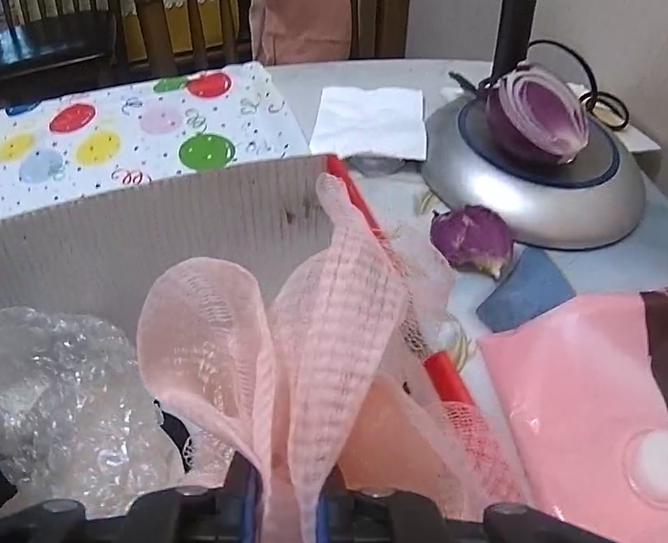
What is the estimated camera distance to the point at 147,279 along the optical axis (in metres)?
0.282

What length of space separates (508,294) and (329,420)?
26.2cm

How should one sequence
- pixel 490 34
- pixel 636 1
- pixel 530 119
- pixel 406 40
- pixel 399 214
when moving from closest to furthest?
pixel 530 119
pixel 399 214
pixel 636 1
pixel 490 34
pixel 406 40

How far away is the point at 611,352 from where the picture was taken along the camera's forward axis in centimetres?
29.8

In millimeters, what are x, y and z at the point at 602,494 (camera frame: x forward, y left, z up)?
(254, -130, -103)

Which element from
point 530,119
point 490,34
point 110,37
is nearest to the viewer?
point 530,119

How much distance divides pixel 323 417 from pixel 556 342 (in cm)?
21.8

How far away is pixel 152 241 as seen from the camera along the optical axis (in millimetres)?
270

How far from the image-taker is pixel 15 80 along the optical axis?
1316 mm

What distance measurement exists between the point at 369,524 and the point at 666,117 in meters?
0.526

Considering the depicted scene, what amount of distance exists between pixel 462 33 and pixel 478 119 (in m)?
0.459

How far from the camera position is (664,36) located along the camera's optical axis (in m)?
0.455

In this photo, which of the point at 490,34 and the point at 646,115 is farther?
the point at 490,34

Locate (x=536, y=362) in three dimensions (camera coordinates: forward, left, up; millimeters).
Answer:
(301, -106, -46)

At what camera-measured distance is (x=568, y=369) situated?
0.969 feet

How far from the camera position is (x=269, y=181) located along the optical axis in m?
0.271

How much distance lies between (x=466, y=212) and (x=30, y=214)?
25.6 cm

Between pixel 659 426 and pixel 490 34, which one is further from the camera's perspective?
pixel 490 34

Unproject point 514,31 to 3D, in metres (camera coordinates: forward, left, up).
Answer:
(0.411, -0.136, 0.179)

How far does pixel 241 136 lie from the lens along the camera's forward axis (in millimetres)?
472

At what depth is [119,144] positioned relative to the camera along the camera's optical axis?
466 mm

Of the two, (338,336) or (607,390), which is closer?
(338,336)

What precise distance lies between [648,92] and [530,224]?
9.69 inches
